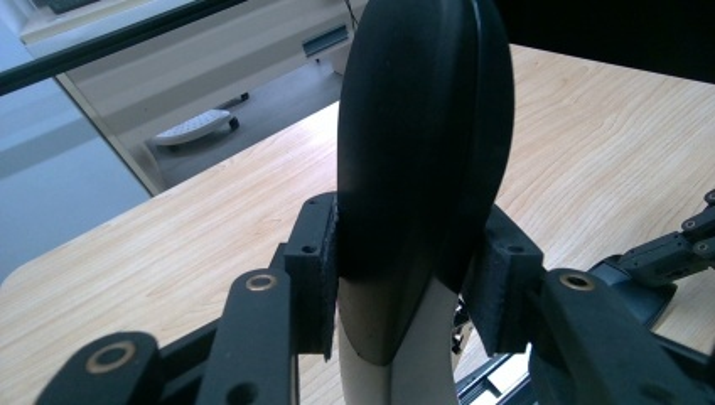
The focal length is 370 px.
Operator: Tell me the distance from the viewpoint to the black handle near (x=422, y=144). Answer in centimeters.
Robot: Roughly 7.1 cm
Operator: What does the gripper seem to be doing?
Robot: Gripping and holding a black and pale object
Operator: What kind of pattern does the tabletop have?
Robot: Light wood grain
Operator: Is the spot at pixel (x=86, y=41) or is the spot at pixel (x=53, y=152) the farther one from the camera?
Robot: The spot at pixel (x=53, y=152)
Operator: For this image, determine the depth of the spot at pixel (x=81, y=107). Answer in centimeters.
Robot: Roughly 116.5 cm
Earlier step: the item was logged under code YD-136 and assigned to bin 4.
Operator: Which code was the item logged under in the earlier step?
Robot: YD-136
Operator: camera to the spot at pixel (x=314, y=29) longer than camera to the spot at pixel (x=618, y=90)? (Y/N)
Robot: Y
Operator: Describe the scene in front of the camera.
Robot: A black two-jawed gripper is holding an upright object with a rounded black upper part and a pale lower part. Behind it is a light wood-grain tabletop, with part of another dark mechanical arm or gripper at the right. Beyond the table's edge are pale office furniture and a grey floor.
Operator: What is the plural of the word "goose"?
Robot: Geese
